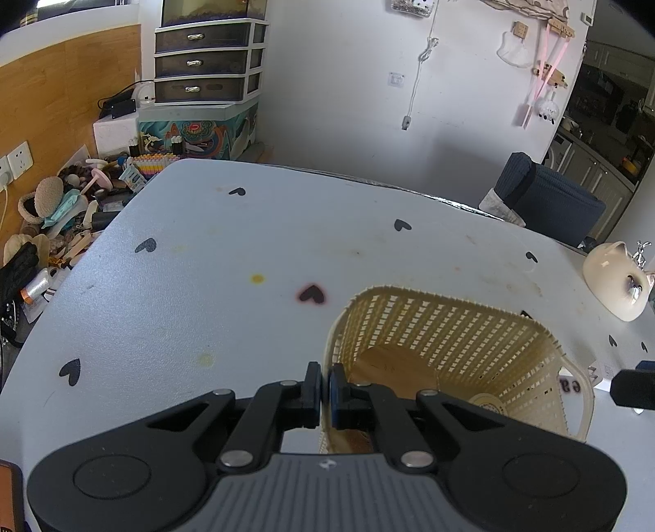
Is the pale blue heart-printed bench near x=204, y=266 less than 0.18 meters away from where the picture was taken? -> No.
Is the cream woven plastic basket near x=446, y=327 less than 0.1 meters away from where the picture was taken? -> No.
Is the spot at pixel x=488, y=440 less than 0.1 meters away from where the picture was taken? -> Yes.
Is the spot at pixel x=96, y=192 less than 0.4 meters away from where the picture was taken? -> No.
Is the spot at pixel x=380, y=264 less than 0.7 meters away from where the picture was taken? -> Yes.
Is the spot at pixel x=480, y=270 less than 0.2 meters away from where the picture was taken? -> No.
